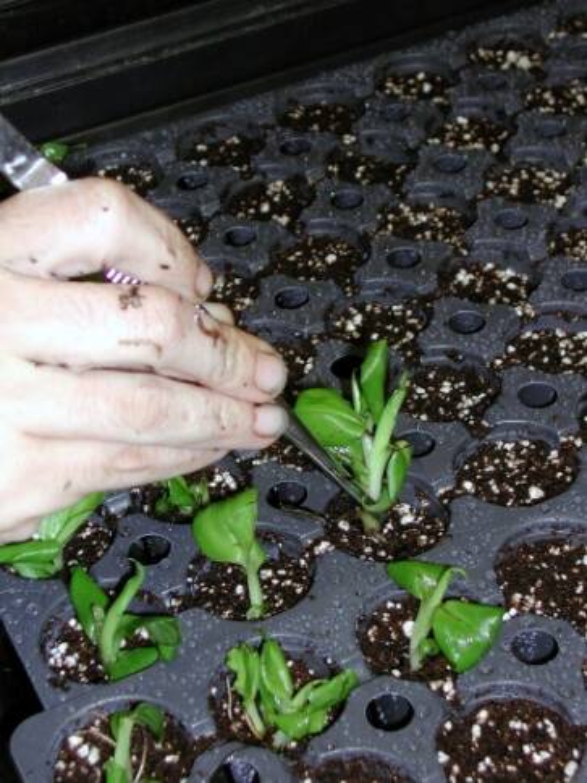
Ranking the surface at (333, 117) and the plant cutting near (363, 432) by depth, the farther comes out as the surface at (333, 117).
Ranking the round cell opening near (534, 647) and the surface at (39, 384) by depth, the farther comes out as the round cell opening near (534, 647).
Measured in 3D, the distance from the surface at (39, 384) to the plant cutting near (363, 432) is 6.1 inches.
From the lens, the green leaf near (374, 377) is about 28.4 inches away.
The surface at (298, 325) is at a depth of 31.1 inches.
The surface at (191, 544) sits 27.9 inches from the camera.
